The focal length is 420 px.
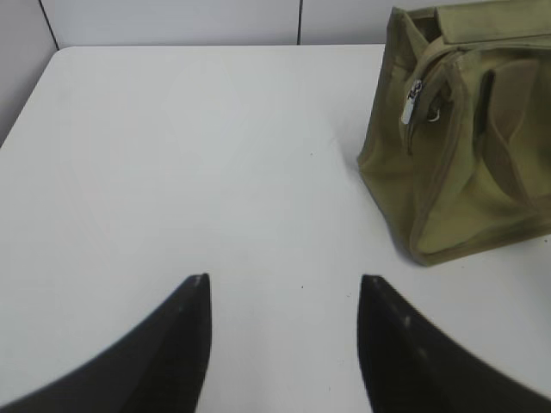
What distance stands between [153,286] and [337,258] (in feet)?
0.58

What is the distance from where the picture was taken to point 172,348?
8.4cm

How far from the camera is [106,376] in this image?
0.07 m

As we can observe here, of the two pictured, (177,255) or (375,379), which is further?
(177,255)

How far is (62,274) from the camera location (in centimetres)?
40.6

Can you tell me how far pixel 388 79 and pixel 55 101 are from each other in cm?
45.6

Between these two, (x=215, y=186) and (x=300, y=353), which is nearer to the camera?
(x=300, y=353)

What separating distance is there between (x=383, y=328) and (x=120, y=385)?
55 mm

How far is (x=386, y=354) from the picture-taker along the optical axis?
0.09 meters

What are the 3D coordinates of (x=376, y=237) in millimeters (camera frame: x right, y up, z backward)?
(105, -46, -439)

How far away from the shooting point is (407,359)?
79 millimetres

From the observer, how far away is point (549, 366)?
0.35m

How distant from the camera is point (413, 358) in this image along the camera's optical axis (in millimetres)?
77

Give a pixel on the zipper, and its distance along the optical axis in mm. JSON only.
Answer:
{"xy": [409, 110], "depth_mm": 364}

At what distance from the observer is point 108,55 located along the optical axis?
671mm

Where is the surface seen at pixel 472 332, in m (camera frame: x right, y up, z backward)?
(0.171, -0.122, -0.371)

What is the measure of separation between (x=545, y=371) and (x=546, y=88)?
0.746ft

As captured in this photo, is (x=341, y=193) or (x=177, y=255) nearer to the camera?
(x=177, y=255)
